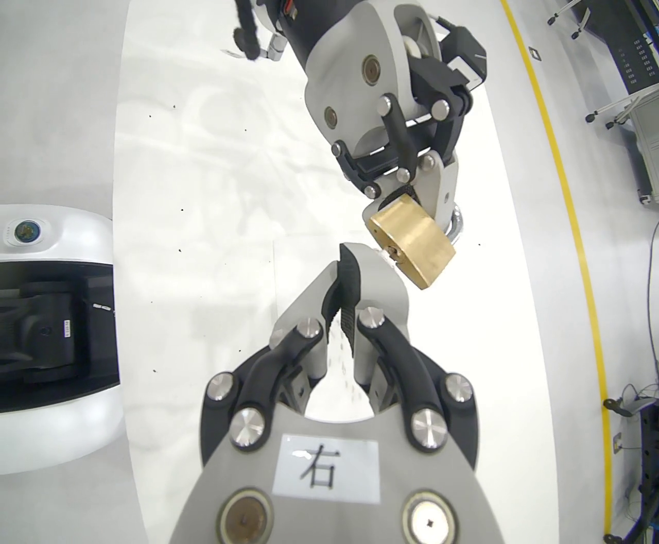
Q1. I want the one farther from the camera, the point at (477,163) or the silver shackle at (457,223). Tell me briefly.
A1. The point at (477,163), it's more distant.

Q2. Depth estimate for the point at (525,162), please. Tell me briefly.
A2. The depth is 166.3 cm.

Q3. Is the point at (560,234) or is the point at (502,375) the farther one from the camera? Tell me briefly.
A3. That's the point at (560,234).

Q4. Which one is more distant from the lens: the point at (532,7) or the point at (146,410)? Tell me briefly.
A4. The point at (532,7), by depth.

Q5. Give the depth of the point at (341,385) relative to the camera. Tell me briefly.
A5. About 30.3 cm from the camera.

